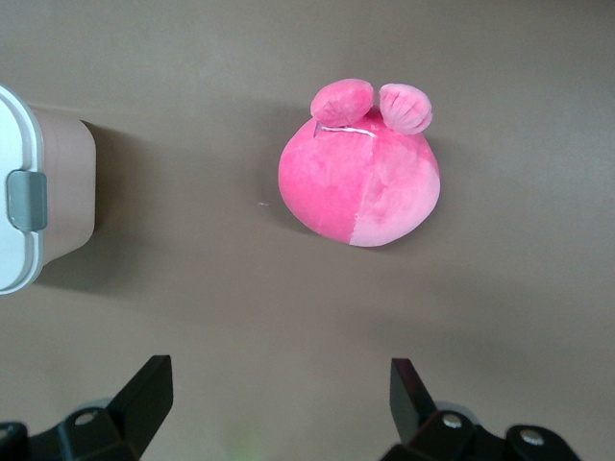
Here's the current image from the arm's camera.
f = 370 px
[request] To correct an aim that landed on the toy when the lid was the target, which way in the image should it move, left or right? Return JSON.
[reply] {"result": "left"}
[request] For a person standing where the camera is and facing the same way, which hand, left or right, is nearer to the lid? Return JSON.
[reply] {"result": "left"}
